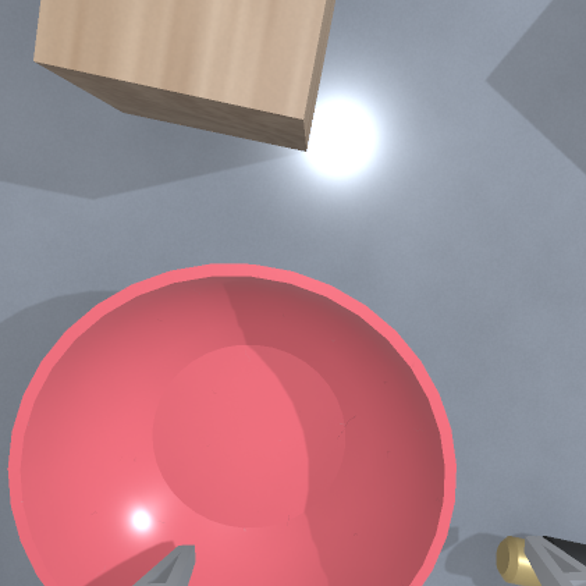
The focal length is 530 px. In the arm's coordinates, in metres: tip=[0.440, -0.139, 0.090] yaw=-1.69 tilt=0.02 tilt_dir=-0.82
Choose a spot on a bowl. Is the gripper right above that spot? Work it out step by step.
Bowl: at (235, 454)
Going straight down, the gripper lands at: (360, 547)
Error right in the image: about -0.038 m
Error up in the image: about 0.024 m
Image right, in the arm's axes = (cos(yaw), sin(yaw)) = (cos(-1.69), sin(-1.69)) = (-0.119, -0.993)
Image up, in the arm's axes = (-sin(yaw), cos(yaw)) = (0.993, -0.119)
Move = error right * image right + error up * image up = -0.038 * (-0.119, -0.993) + 0.024 * (0.993, -0.119) = (0.028, 0.035) m
Goal = tip + move = (0.440, -0.139) + (0.028, 0.035) = (0.468, -0.104) m
Length of the move = sqrt(0.028^2 + 0.035^2) = 0.045 m
Lined up (within 0.02 m)? 0.045 >= 0.02, so no
